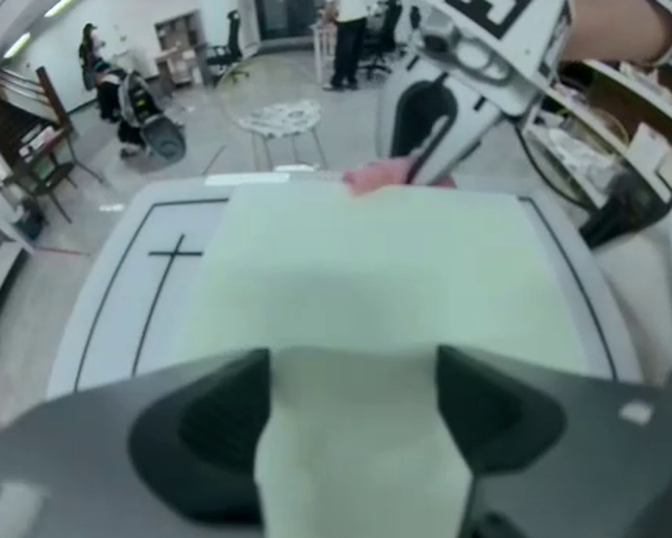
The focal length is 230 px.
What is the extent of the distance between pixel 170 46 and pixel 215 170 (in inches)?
134.85

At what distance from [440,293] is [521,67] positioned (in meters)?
0.138

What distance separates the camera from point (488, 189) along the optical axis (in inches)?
9.85

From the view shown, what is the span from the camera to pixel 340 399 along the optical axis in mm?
93

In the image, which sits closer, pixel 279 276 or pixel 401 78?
pixel 279 276

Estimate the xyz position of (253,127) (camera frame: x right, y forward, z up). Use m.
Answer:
(-0.398, 0.949, 0.650)

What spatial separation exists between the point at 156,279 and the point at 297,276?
7.25 inches

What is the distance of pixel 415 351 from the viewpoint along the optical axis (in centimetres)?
9.8

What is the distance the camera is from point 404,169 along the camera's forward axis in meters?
0.168

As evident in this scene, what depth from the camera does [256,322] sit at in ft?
0.349

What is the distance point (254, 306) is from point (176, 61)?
5022mm

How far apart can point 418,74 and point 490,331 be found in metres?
0.187

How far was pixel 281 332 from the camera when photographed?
0.343 feet

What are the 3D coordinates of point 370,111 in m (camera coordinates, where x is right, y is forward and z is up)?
(0.347, 2.124, 1.660)

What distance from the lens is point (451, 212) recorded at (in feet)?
0.402

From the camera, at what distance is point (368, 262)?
11.4 cm

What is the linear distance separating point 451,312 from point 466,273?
23 mm

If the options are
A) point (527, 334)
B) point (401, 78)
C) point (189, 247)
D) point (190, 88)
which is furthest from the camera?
point (190, 88)

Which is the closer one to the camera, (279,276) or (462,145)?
(279,276)

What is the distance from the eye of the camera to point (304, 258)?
4.56 inches

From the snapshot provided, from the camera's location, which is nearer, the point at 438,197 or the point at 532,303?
the point at 532,303

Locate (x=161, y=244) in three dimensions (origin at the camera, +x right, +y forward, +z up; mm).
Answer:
(-192, 228, 22)

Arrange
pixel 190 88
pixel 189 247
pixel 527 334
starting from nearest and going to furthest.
pixel 527 334, pixel 189 247, pixel 190 88
